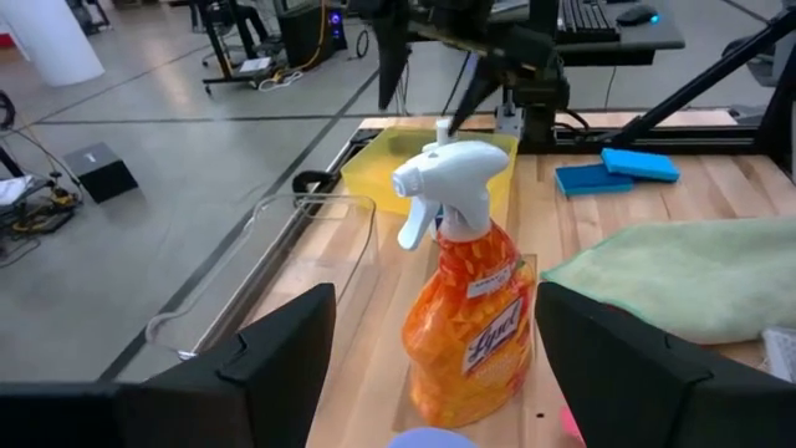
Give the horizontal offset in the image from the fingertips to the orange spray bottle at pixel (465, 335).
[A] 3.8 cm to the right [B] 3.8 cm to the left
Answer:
[A] 3.8 cm to the right
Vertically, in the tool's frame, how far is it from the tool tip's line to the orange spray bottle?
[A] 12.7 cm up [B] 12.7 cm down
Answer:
[B] 12.7 cm down
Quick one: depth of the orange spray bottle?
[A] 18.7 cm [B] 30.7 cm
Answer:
[B] 30.7 cm
